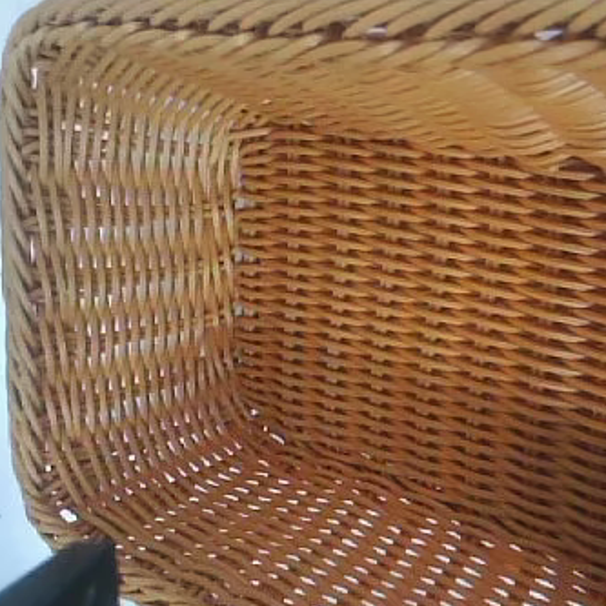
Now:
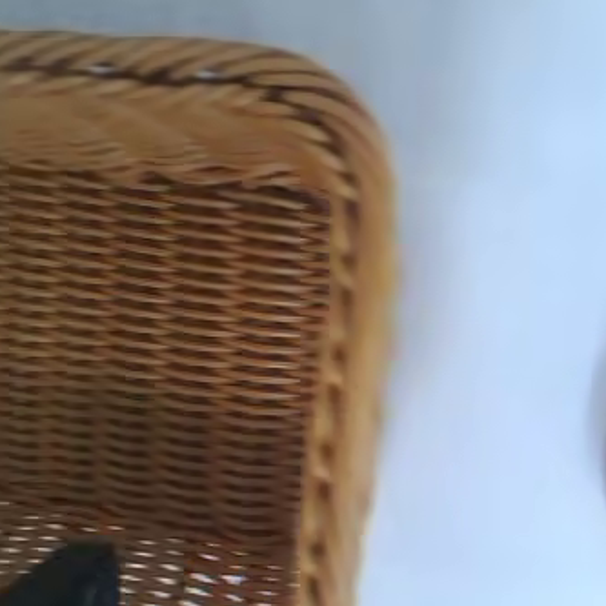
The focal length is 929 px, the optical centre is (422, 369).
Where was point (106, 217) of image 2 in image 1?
[522, 209]
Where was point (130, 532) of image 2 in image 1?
[529, 555]
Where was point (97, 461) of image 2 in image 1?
[497, 472]
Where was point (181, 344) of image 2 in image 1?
[597, 355]
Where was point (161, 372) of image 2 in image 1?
[572, 384]
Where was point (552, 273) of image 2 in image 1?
out of view
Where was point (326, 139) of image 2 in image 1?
out of view
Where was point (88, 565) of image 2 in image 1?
on the gripper
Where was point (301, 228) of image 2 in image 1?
out of view
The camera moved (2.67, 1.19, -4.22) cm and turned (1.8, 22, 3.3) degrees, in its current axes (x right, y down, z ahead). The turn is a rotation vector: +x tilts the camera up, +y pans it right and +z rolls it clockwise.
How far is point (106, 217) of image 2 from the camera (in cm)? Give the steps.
Same point in image 1: (522, 209)
Lens distortion: small
With the camera's turn undone = (522, 209) rotated by (-1.8, -22, -3.3) degrees = (150, 239)
Shift in x = 150 - 106 = 44 px
Pixels from centre = 150 - 422 = -272 px
Depth = (focal length · move right - pixels from centre · move ahead) / shift = (929 · 2.67 - (-272) · (-4.22)) / 44 = (2480.43 - 1147.84) / 44 = 1332.59 / 44 = 30.3 cm
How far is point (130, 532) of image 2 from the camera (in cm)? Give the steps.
Same point in image 1: (529, 555)
Lens distortion: small
With the camera's turn undone = (529, 555) rotated by (-1.8, -22, -3.3) degrees = (177, 596)
Shift in y = 596 - 532 = 64 px
Pixels from centre = 596 - 369 = 227 px
Depth = (focal length · move down - pixels from centre · move ahead) / shift = (929 · 1.19 - 227 · (-4.22)) / 64 = (1105.51 - (-957.94)) / 64 = 2063.45 / 64 = 32.2 cm
